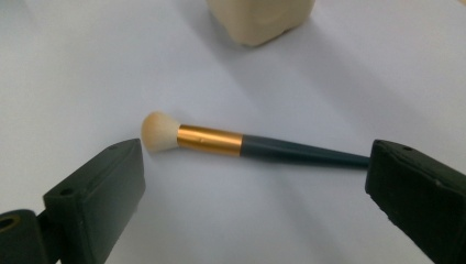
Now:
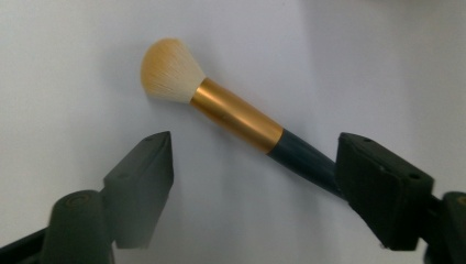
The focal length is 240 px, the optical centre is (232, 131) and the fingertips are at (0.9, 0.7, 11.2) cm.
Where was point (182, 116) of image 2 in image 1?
[177, 157]
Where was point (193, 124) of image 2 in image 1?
[186, 161]
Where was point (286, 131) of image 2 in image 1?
[246, 135]
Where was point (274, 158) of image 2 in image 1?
[247, 156]
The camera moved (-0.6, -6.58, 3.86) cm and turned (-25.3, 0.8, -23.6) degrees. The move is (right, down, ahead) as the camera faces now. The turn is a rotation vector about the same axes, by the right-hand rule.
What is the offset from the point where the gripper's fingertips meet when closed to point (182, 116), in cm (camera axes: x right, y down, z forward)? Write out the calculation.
In image 1: (177, 157)
Lens distortion: small
Corrected for the turn = (177, 157) rotated by (25.3, -0.8, 23.6) degrees = (186, 23)
Shift in y = 23 − 116 = -93 px
Pixels from centre = 23 − 131 = -108 px
Depth = (focal length × move down − pixels from centre × move ahead) ÷ shift = (240 × (-6.58) − (-108) × 3.86) ÷ (-93) = (-1579.2 − (-416.88)) ÷ (-93) = -1162.32 ÷ (-93) = 12.5 cm
Right of the camera = (x − centre x) × depth ÷ focal length = (182 − 232) × 12.5 ÷ 240 = -2.6 cm
Down from the camera = (y − centre y) × depth ÷ focal length = (116 − 131) × 12.5 ÷ 240 = -0.8 cm
Offset = (right, down, depth) − fingertips = (-2.6, -0.8, 12.5) − (0.9, 0.7, 11.2) = (-3.5, -1.5, 1.3) cm
Would closing now pinch that exact spot? no
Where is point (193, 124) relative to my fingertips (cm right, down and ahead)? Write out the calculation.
In image 1: (186, 161)
Lens distortion: small
Corrected for the turn = (186, 161) rotated by (25.3, -0.8, 23.6) degrees = (194, 31)
Shift in y = 31 − 124 = -93 px
Pixels from centre = 31 − 131 = -100 px
Depth = (focal length × move down − pixels from centre × move ahead) ÷ shift = (240 × (-6.58) − (-100) × 3.86) ÷ (-93) = (-1579.2 − (-386)) ÷ (-93) = -1193.2 ÷ (-93) = 12.8 cm
Right of the camera = (x − centre x) × depth ÷ focal length = (193 − 232) × 12.8 ÷ 240 = -2.1 cm
Down from the camera = (y − centre y) × depth ÷ focal length = (124 − 131) × 12.8 ÷ 240 = -0.4 cm
Offset = (right, down, depth) − fingertips = (-2.1, -0.4, 12.8) − (0.9, 0.7, 11.2) = (-3.0, -1.1, 1.6) cm
Would closing now pinch that exact spot? no
